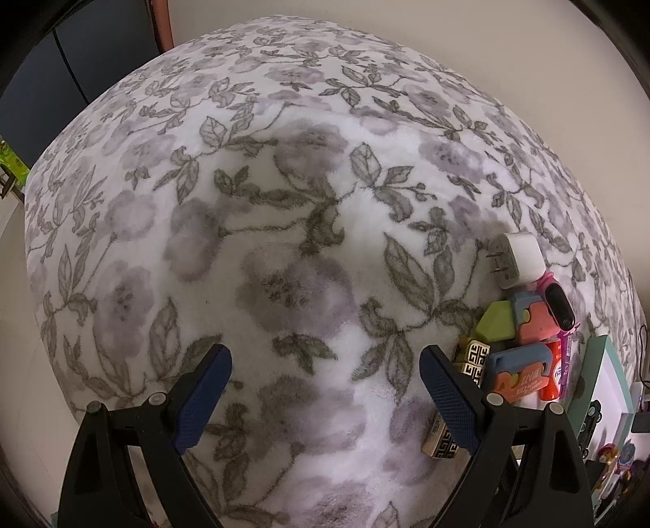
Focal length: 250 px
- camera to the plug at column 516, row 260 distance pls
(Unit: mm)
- 145 mm
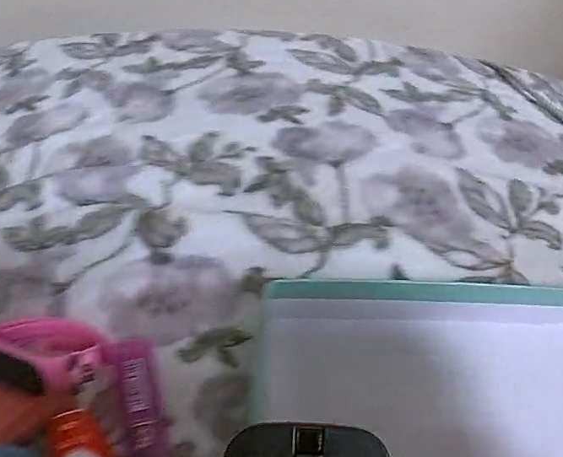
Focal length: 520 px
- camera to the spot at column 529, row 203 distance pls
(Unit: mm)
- 330 mm
